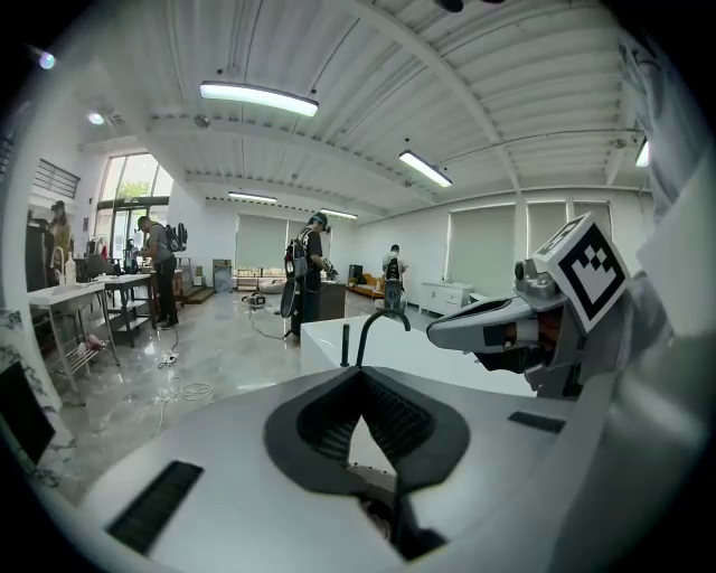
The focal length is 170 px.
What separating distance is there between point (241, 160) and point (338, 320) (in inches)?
137.23

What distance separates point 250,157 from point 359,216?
361.9 centimetres

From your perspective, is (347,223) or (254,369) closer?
(254,369)

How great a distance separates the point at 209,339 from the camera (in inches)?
65.97

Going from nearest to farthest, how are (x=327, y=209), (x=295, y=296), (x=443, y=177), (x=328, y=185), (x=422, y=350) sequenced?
1. (x=422, y=350)
2. (x=295, y=296)
3. (x=443, y=177)
4. (x=328, y=185)
5. (x=327, y=209)

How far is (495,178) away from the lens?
2307mm

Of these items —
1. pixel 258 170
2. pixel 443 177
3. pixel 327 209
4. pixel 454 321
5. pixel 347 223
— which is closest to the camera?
pixel 454 321

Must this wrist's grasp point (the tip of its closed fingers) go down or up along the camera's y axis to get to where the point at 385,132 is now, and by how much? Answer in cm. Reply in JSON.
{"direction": "up", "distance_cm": 215.4}

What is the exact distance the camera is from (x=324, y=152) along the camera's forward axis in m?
2.150

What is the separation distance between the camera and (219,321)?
2.276 m

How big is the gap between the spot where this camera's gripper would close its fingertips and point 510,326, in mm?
121

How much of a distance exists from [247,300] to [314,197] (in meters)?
2.955

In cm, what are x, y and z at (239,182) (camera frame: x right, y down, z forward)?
(-266.2, -230.9, 299.8)

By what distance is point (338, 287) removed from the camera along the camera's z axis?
225.3cm

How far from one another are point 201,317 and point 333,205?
4201 mm

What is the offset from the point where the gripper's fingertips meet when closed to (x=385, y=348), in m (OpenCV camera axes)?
(0.152, 0.319, 0.838)

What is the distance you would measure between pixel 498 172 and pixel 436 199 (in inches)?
61.59

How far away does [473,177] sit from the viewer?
8.153ft

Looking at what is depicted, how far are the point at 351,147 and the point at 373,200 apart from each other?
2320 millimetres

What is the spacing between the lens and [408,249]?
4.647 metres

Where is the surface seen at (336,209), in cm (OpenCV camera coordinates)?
(-65.9, -226.6, 479.0)

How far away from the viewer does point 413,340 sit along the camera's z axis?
3.501 feet

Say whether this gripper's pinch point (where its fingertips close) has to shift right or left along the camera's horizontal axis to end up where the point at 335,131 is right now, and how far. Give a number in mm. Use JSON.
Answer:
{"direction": "left", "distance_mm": 331}

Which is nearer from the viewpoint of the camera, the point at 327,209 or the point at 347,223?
the point at 327,209

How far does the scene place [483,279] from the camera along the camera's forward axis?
3117mm

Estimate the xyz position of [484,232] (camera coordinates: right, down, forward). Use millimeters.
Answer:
(2717, -1138, 3034)
